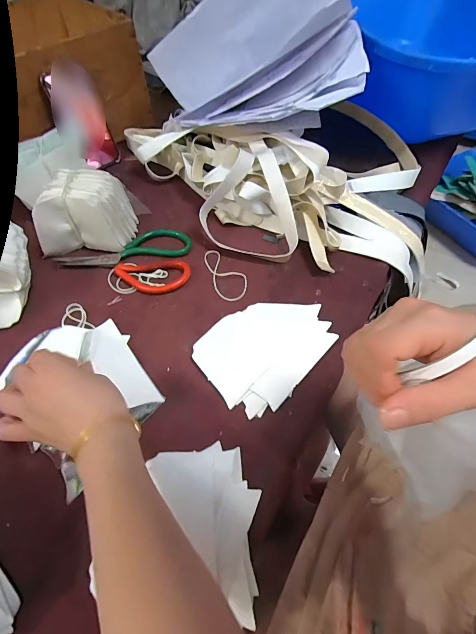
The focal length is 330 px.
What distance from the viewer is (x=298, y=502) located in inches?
26.62

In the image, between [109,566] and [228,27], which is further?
[228,27]

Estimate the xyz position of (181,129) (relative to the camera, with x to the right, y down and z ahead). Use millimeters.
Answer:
(-93, -310, 543)

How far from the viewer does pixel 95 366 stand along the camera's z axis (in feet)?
1.20

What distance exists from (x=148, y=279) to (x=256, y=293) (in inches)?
5.94

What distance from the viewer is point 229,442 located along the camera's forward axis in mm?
340

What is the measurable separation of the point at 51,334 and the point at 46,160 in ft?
0.84

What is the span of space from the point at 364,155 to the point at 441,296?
0.93 m

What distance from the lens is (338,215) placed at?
1.671ft

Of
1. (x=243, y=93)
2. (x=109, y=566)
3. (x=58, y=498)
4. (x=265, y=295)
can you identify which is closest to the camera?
(x=109, y=566)

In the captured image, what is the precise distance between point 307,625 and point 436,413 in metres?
0.30

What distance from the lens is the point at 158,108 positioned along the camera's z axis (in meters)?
0.78

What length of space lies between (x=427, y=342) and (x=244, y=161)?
15.14 inches

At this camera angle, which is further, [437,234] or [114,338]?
[437,234]

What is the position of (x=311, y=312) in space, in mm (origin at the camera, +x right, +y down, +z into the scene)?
(95, -5, 427)

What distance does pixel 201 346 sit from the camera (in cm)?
39.5

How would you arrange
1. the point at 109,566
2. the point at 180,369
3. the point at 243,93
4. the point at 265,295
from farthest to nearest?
the point at 243,93 → the point at 265,295 → the point at 180,369 → the point at 109,566

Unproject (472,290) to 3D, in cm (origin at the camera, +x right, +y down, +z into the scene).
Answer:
(93.4, -10.7, 131.0)

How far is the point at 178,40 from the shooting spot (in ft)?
1.68

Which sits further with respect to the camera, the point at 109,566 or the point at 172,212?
the point at 172,212

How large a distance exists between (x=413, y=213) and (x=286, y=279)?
0.25m

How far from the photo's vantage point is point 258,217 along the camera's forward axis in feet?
1.68

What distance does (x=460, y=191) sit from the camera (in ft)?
4.51
